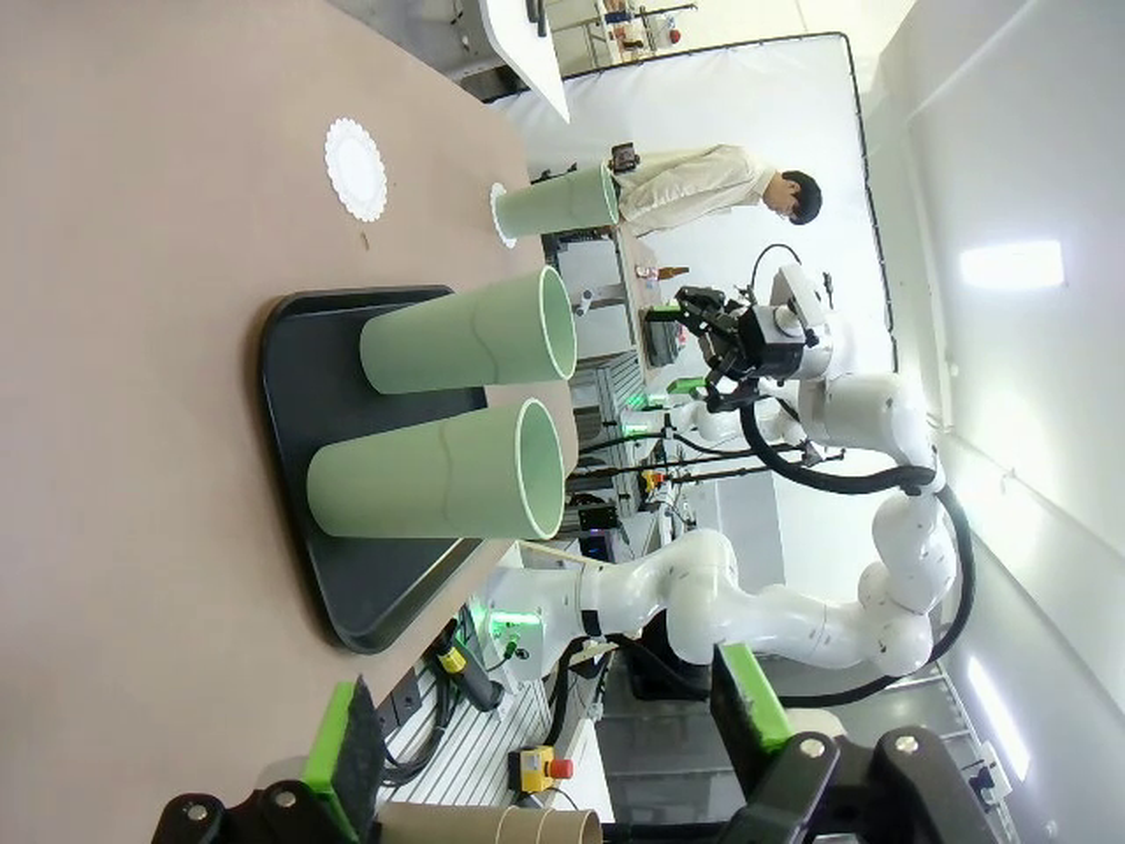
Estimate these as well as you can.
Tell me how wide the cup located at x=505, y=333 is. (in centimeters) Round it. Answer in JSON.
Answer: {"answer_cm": 7}
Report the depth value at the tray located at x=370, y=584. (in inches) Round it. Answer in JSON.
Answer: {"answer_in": 18}
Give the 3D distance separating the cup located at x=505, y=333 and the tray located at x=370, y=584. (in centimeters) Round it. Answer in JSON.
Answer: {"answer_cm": 21}
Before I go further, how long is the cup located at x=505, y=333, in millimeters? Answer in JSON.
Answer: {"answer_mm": 167}
